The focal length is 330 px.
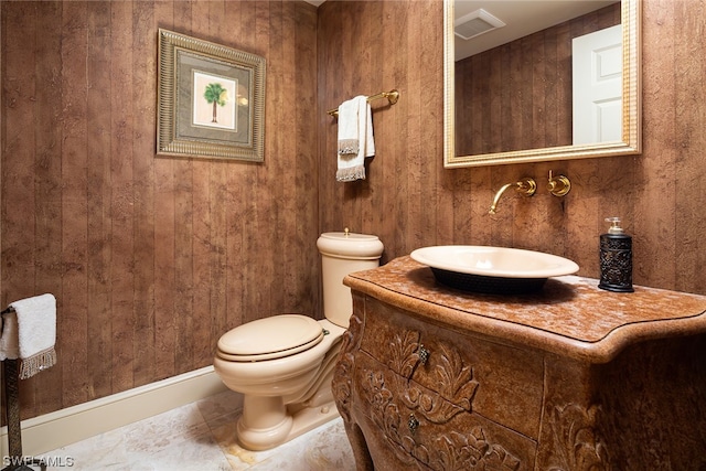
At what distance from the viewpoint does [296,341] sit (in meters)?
1.41

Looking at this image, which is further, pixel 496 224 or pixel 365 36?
pixel 365 36

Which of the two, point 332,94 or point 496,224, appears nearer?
point 496,224

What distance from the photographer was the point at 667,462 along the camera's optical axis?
2.27 feet

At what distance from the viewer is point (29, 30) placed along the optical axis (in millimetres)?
1333

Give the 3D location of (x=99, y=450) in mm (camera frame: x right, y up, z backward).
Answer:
(-1066, -906, -1401)

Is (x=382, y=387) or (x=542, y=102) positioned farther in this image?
(x=542, y=102)

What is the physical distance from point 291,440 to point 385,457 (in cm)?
70

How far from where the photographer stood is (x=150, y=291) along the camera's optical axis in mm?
1636

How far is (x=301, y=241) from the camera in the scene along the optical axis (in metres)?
2.12

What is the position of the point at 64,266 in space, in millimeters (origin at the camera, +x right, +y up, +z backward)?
(-1235, -132, -1425)

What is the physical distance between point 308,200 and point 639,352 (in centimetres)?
177

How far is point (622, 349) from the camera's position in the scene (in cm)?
57

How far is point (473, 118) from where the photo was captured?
4.35 feet

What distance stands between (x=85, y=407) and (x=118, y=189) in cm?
98

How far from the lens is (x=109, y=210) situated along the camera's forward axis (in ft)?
4.97

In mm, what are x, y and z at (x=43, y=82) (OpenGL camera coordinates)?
(-1265, 627, -1360)

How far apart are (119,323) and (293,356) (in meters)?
0.88

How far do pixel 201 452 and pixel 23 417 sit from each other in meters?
0.73

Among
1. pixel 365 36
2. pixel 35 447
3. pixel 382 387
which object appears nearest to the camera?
pixel 382 387

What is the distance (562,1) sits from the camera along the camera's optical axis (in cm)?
108

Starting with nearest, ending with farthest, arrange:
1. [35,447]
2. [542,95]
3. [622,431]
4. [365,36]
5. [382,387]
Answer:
[622,431] → [382,387] → [542,95] → [35,447] → [365,36]

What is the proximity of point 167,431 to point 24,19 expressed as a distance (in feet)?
5.99
